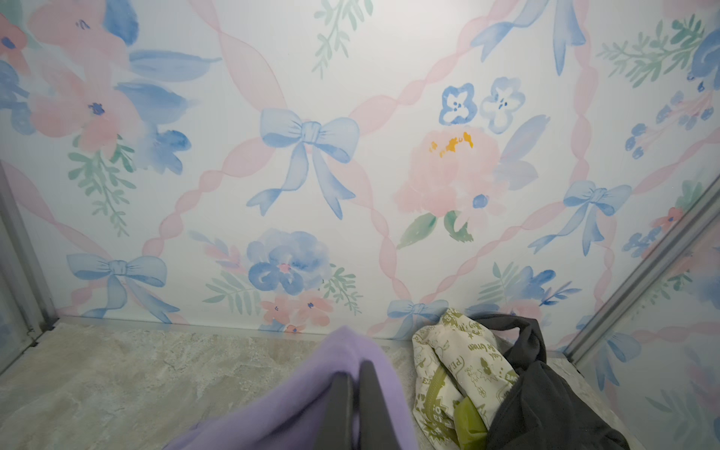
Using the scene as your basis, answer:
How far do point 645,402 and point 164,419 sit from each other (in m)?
0.96

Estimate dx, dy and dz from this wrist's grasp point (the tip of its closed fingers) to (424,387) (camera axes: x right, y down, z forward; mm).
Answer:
(123, 204, 343)

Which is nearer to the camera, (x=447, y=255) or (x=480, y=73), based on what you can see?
(x=480, y=73)

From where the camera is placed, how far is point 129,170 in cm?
35.8

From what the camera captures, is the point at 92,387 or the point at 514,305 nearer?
the point at 92,387

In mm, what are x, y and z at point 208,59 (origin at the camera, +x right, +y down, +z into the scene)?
(-183, -201, 315)

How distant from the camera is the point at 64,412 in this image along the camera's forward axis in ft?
1.08

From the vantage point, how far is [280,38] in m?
0.32

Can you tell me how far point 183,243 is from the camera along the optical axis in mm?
420

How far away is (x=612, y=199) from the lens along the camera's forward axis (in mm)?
500

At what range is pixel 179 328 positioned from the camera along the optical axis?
47.3 cm

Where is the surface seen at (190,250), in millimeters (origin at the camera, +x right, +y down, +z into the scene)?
(-278, 31, 427)

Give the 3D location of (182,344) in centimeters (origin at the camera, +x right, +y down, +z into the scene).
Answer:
(-30.1, 18.6, 44.1)

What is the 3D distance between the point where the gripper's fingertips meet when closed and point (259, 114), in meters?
0.35

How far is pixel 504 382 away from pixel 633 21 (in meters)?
0.54

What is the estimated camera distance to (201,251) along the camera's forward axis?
1.410 ft

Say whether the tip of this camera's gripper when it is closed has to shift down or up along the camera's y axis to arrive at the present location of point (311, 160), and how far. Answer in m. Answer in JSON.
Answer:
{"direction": "up", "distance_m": 0.153}

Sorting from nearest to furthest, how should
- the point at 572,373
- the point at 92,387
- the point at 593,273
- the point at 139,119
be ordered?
1. the point at 139,119
2. the point at 92,387
3. the point at 593,273
4. the point at 572,373

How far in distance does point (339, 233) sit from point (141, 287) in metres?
0.36

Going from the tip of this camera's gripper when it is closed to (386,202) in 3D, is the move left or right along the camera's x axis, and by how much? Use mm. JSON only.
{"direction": "right", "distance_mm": 56}

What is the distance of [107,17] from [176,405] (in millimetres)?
473

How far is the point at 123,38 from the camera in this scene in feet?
0.97

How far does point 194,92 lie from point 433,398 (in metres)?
0.55

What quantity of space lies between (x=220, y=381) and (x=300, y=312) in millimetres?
169

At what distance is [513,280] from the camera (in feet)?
1.86

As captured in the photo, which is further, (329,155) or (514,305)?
(514,305)

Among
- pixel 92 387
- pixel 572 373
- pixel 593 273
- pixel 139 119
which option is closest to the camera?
pixel 139 119
